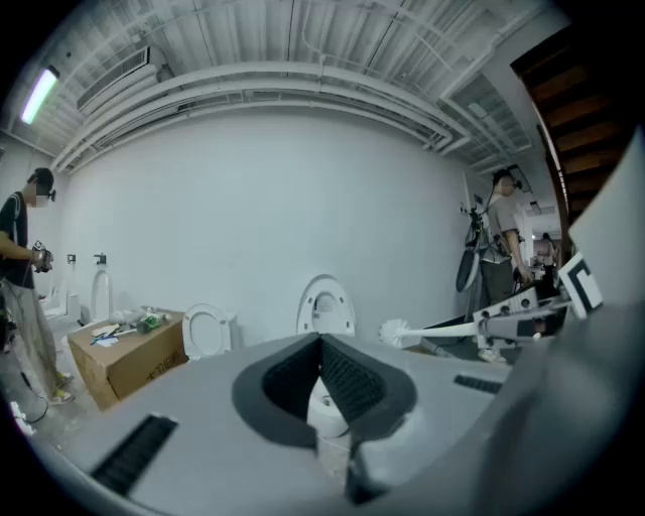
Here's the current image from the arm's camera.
Operator: Estimate the real-world distance between pixel <289, 314> and pixel <207, 302>. Answer in cm.
Robot: 67.3 cm
Operator: Camera-wise, pixel <230, 337> or pixel <207, 302>, which is closer?
Robot: pixel <230, 337>
Operator: does pixel <298, 232> sit further than 60 cm away from the lens
(Y/N)
Robot: Y
Operator: How much is the distance from pixel <453, 235> to pixel <426, 213> (cm)?
Robot: 53.6 cm
Operator: Depth to pixel <276, 321>, please. Answer in cm.
Robot: 112.7 cm
Operator: which one closer to camera, pixel <426, 213> or pixel <289, 314>?
Robot: pixel <289, 314>
Operator: In the actual world, pixel <298, 232> is how far from pixel <230, 337> (cm)?
Robot: 88.7 cm
